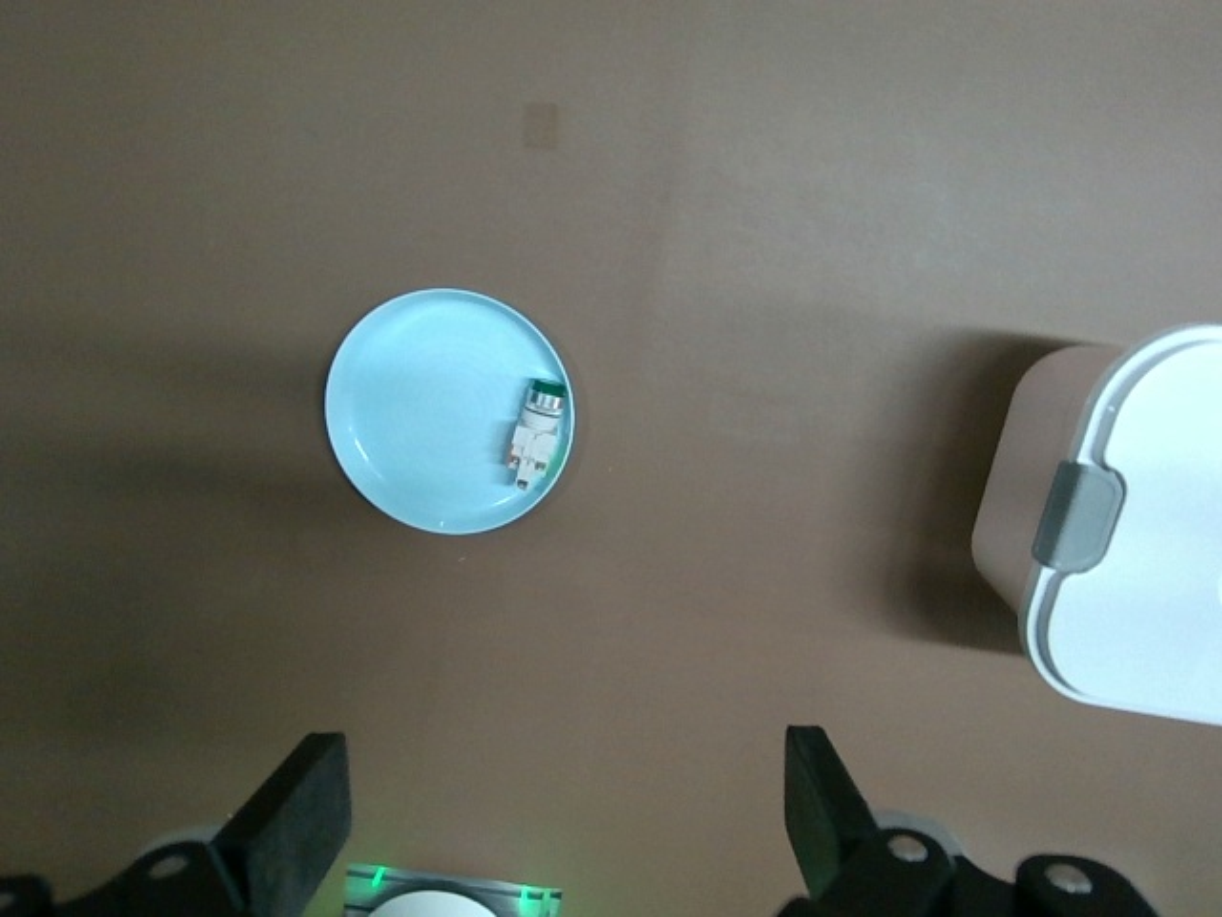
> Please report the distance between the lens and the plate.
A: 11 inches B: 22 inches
B
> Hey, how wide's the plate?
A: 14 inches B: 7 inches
B
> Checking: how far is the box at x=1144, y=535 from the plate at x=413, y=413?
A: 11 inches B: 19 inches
B
